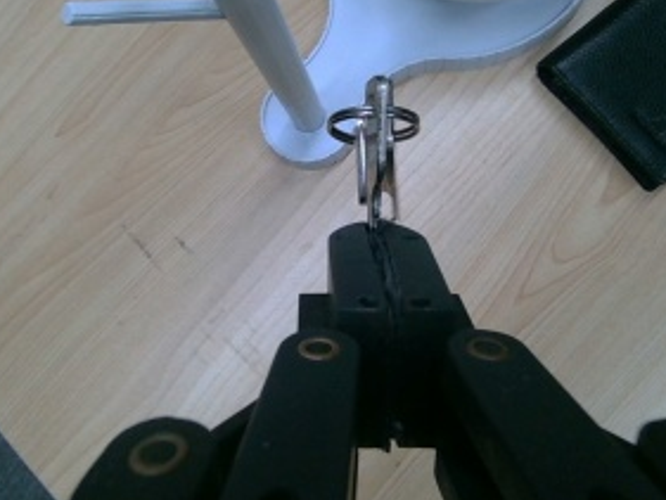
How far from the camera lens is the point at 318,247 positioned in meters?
0.306

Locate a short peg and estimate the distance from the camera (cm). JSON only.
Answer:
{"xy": [136, 10], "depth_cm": 16.7}

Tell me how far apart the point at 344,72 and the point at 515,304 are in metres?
0.165

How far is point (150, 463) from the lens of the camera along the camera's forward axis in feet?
0.183

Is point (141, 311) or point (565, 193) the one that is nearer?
point (565, 193)

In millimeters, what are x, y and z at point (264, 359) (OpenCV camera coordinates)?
(-41, 64, 304)

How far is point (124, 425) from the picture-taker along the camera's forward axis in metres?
0.311

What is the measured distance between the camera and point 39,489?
0.960 metres

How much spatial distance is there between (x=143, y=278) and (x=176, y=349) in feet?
0.161

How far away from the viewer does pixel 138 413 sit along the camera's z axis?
1.018ft

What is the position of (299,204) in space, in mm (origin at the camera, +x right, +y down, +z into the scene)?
(-20, -27, 310)

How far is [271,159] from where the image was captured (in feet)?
1.033

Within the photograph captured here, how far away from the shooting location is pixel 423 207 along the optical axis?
30.0cm

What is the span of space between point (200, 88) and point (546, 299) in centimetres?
24.4

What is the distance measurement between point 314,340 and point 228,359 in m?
0.244

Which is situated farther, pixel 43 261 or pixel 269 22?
pixel 43 261

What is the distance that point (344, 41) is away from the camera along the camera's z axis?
303 mm

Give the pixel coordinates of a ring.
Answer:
(375, 150)

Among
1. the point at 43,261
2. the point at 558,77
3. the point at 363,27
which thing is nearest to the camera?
the point at 558,77
